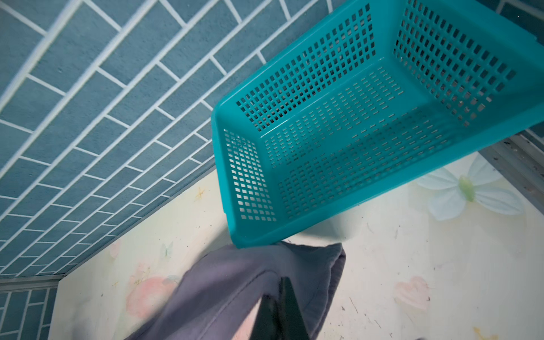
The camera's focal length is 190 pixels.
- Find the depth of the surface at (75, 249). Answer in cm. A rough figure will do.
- 59 cm, roughly.
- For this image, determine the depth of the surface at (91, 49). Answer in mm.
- The camera is 236 mm from the surface at (91, 49).
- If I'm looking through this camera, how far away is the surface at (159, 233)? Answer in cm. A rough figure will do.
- The surface at (159, 233) sits about 48 cm away.
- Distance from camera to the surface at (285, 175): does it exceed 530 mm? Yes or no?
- no
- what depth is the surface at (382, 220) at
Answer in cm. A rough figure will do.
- 27 cm, roughly.
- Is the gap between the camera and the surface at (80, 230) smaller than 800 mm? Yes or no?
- yes
